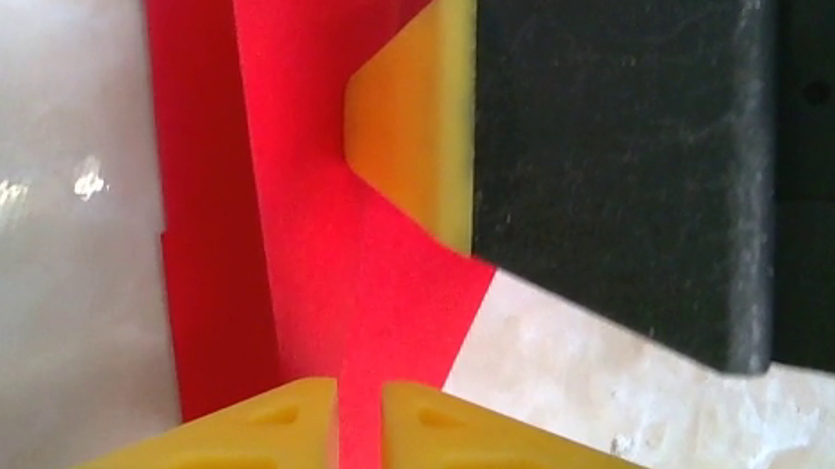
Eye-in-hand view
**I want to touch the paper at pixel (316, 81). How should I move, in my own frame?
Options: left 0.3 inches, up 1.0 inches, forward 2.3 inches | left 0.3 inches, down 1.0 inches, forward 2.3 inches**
left 0.3 inches, up 1.0 inches, forward 2.3 inches

